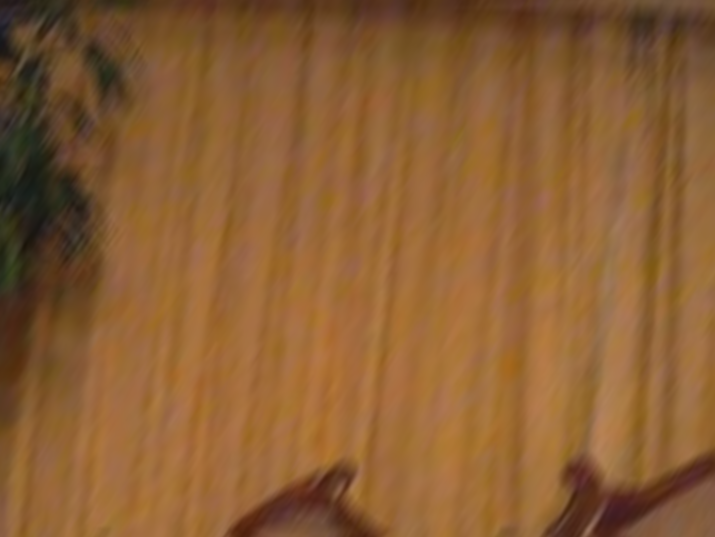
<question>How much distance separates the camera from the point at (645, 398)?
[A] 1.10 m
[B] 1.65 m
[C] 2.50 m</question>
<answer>C</answer>
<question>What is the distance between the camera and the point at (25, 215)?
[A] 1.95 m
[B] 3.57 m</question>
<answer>A</answer>
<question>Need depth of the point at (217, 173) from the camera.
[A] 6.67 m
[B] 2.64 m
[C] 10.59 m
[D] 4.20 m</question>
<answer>B</answer>
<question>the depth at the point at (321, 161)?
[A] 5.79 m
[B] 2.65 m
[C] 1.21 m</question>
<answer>B</answer>
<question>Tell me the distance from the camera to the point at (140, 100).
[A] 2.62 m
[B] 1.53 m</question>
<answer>A</answer>
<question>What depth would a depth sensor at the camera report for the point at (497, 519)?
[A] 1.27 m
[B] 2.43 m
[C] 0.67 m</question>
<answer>B</answer>
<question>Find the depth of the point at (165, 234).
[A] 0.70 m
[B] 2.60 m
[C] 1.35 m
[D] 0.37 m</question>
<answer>B</answer>
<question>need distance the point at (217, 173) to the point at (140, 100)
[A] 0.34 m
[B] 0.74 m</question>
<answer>A</answer>
